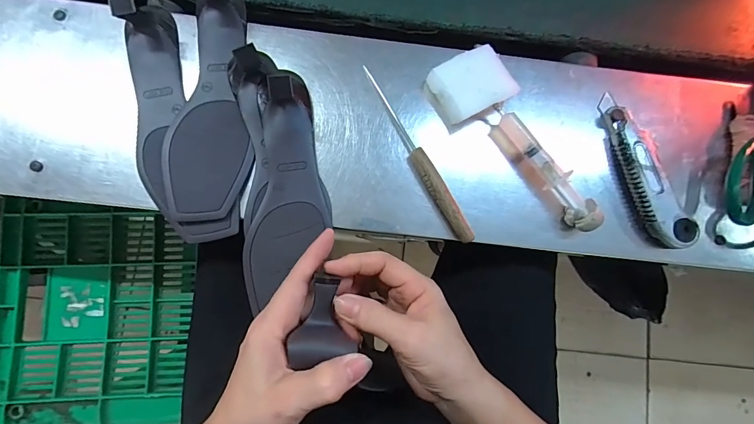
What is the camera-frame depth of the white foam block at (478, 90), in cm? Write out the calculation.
Edges: (436, 100), (505, 66)
Physical size parallel to the image plane ≈ 7.6 cm
Size in pixels = √((505 - 436)² + (100 - 66)²) = 77 px
Focal length ≈ 370 px
Depth = focal length × physical size / size in pixels = 370 × 7.6 / 77 = 36.5 cm
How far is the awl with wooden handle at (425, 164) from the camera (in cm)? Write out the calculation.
Edges: (363, 70), (473, 241)
Physical size parallel to the image plane ≈ 19.6 cm
Size in pixels = √((473 - 363)² + (241 - 70)²) = 203 px
Depth = focal length × physical size / size in pixels = 370 × 19.6 / 203 = 35.7 cm
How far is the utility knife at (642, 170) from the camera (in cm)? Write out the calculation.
Edges: (600, 98), (686, 248)
Physical size parallel to the image plane ≈ 17.2 cm
Size in pixels = √((686 - 600)² + (248 - 98)²) = 173 px
Depth = focal length × physical size / size in pixels = 370 × 17.2 / 173 = 36.8 cm
